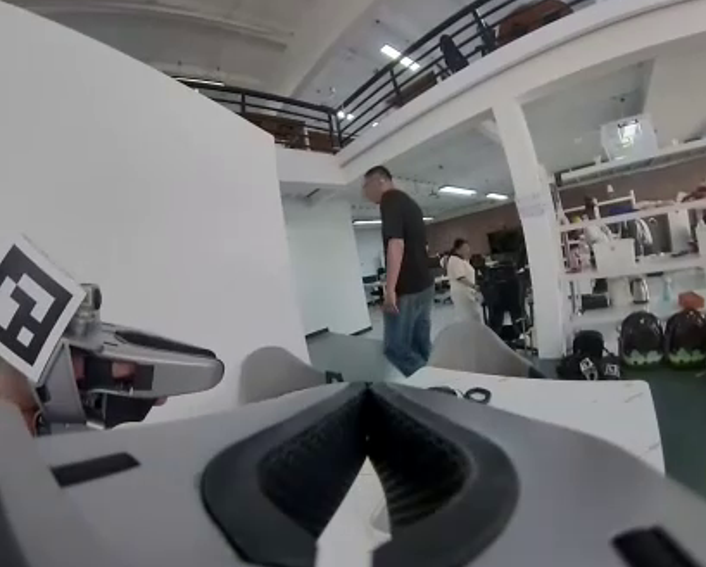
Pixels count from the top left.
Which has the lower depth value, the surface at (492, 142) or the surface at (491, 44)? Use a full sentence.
For the surface at (492, 142) versus the surface at (491, 44), closer to the camera is the surface at (491, 44).
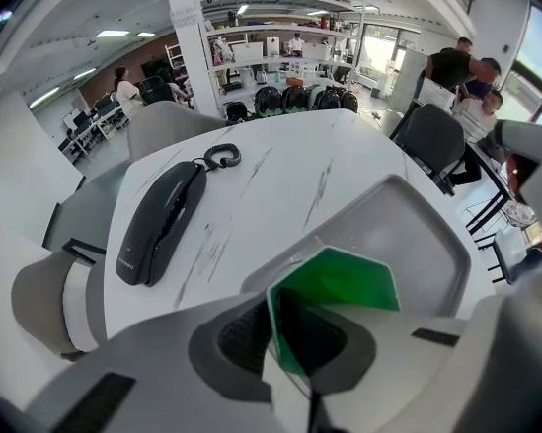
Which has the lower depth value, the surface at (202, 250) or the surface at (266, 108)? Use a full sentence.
For the surface at (202, 250) versus the surface at (266, 108), closer to the camera is the surface at (202, 250).
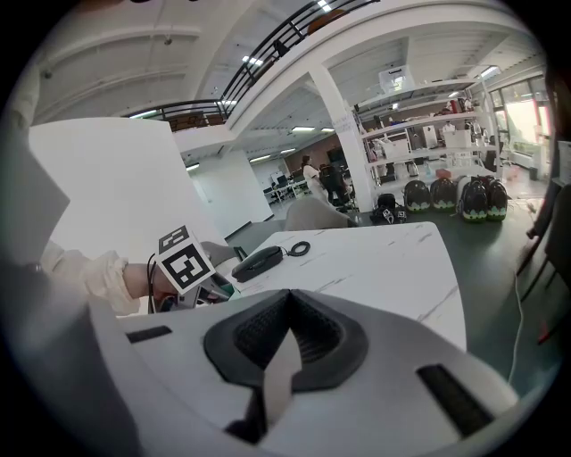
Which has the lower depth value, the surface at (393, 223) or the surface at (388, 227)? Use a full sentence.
For the surface at (393, 223) versus the surface at (388, 227), closer to the camera is the surface at (388, 227).
